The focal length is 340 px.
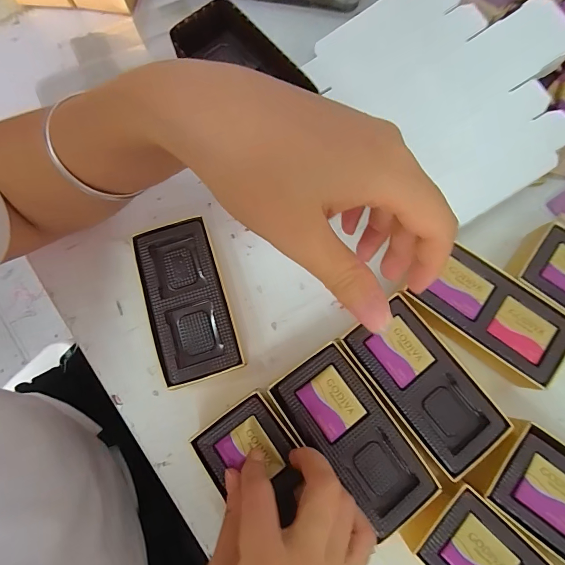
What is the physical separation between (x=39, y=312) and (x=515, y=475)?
1166 millimetres

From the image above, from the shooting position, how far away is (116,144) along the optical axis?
0.136 m

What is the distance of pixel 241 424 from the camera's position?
8.92 inches

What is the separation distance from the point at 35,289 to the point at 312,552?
1.158 meters

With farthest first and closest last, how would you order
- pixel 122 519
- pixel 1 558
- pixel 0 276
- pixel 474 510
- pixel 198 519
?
pixel 0 276 → pixel 122 519 → pixel 198 519 → pixel 474 510 → pixel 1 558

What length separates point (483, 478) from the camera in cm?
21.6

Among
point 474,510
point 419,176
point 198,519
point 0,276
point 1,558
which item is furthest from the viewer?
point 0,276

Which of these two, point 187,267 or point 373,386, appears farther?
point 187,267

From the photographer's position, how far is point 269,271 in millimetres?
276

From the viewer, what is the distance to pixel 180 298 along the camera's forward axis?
245 mm

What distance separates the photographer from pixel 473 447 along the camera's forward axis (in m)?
0.221

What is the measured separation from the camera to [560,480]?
0.214 meters

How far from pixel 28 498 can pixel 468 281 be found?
31.1 centimetres

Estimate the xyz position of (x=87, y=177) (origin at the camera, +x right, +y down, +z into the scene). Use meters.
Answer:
(-0.101, -0.054, 0.175)

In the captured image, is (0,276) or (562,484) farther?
(0,276)

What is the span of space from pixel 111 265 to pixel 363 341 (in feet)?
0.689

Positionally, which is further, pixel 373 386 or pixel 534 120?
pixel 534 120

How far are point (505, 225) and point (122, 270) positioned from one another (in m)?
0.322

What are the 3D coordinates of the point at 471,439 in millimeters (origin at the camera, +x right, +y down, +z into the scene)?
(124, 103, 223)

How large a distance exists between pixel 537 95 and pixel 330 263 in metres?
0.269

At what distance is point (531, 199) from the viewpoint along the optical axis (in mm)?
288

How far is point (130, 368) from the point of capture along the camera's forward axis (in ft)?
0.857

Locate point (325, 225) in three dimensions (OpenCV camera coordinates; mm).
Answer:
(16, -21, 127)
